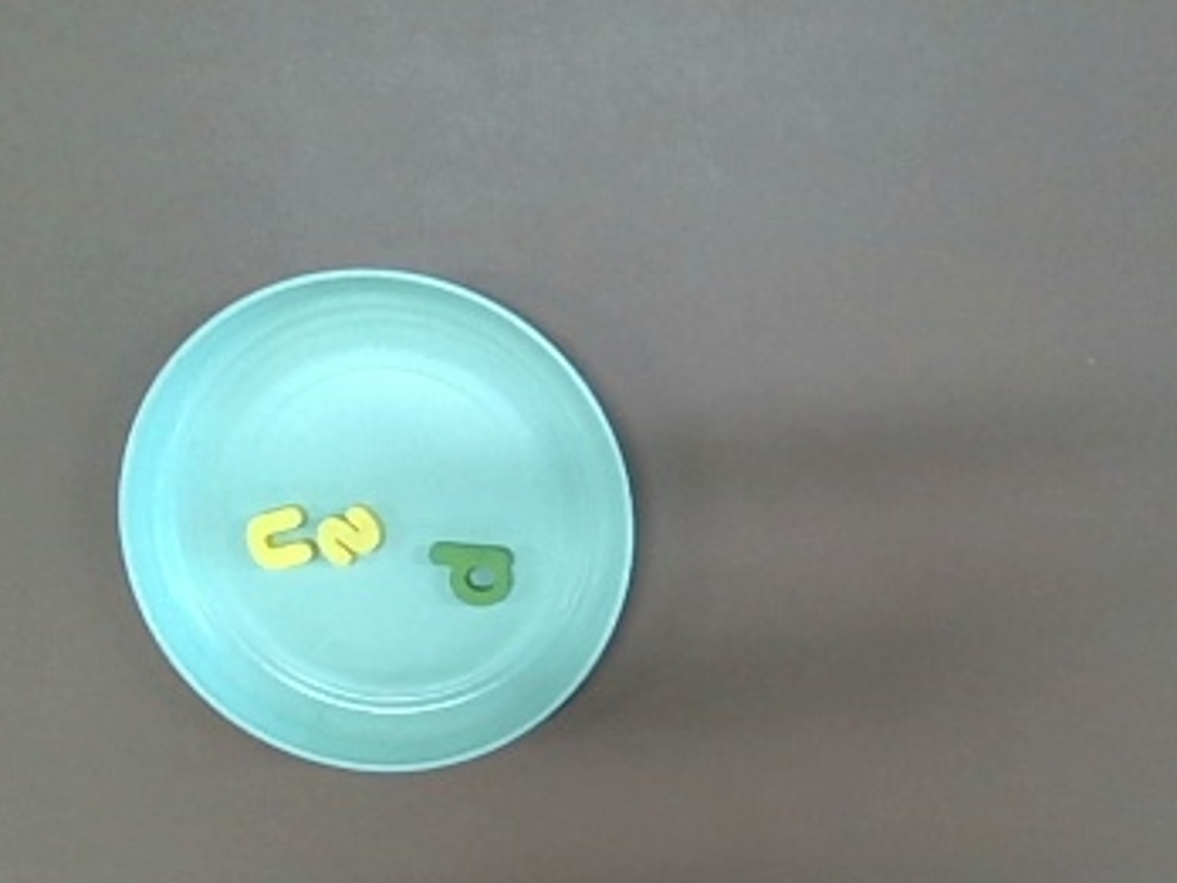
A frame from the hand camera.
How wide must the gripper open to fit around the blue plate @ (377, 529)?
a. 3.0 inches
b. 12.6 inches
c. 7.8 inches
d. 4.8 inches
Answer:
c
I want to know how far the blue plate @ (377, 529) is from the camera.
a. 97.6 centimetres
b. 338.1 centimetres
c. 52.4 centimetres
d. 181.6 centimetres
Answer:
c
